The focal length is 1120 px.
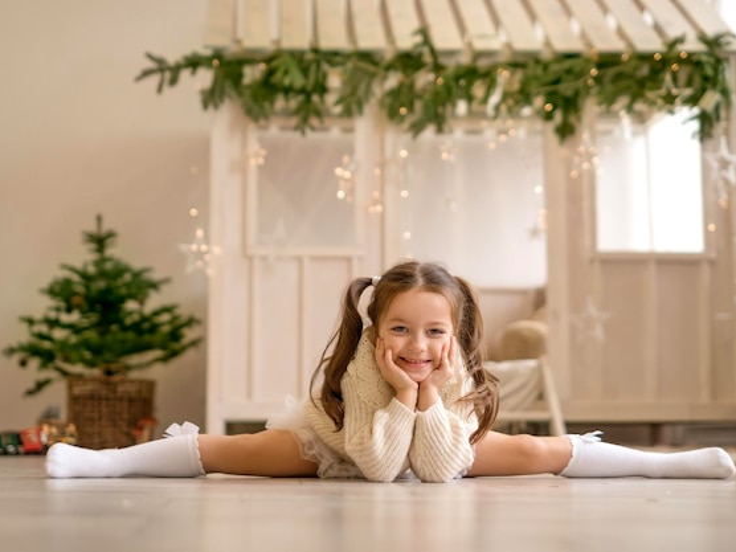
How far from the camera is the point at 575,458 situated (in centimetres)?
232

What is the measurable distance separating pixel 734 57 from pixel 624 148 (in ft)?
1.93

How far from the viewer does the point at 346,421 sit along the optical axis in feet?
7.18

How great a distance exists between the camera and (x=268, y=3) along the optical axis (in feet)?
15.1

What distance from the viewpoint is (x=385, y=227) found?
4566 millimetres

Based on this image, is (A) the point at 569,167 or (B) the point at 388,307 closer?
(B) the point at 388,307

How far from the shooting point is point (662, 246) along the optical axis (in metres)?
4.59

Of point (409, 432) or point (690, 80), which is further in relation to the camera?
point (690, 80)

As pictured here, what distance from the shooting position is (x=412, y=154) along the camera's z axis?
15.2ft

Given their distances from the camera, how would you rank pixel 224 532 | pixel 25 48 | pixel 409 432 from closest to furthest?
pixel 224 532 → pixel 409 432 → pixel 25 48

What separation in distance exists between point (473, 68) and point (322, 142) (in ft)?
2.24

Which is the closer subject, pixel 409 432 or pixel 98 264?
pixel 409 432

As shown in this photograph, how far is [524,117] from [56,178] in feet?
7.95

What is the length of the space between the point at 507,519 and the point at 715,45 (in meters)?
3.70

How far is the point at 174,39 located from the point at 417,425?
4055 millimetres

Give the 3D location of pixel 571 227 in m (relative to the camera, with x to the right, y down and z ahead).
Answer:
(0.83, -0.20, 4.57)

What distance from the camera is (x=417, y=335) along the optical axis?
2182 millimetres

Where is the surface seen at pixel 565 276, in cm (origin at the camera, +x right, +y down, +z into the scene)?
(80, 0, 455)

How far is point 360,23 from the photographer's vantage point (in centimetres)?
457

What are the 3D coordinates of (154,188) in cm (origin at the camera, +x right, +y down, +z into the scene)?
(-106, -43, 557)

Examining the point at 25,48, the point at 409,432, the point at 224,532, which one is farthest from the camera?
the point at 25,48

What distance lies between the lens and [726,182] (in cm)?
458

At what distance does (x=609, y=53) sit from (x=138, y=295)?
2.19m
